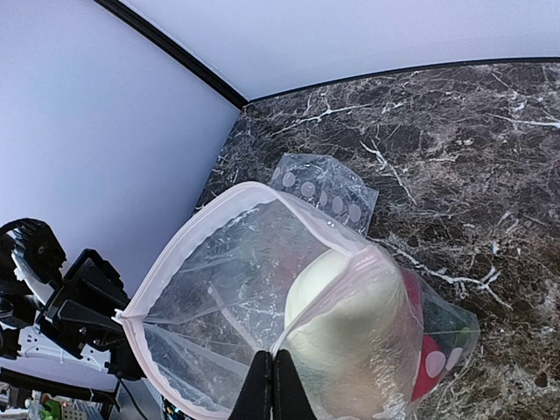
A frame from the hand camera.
<question>How far from the camera would you say pixel 199,120 is? Tell me briefly.</question>
<answer>Close to 0.836 m.</answer>
<question>I want to know how far pixel 230,114 is from the camera. Tell me briefly.</question>
<answer>Maybe 0.903 m.</answer>
<question>I want to know how far pixel 165,83 is from the camera. Tell me briefly.</question>
<answer>Close to 0.758 m.</answer>
<question>Which is at a greater distance from the camera, pixel 209,257 or pixel 112,322? Tell me briefly.</question>
<answer>pixel 112,322</answer>
<question>For this image, determine the depth of pixel 500,22. Answer in a sentence.</question>
<answer>The camera is 0.315 m from pixel 500,22.</answer>
<question>what depth is pixel 90,20 at
Tell me briefly.</question>
<answer>Roughly 0.585 m from the viewpoint.</answer>
<question>Can you measure pixel 500,22 to pixel 112,322? Tell me briefly.</question>
<answer>Just about 0.646 m.</answer>
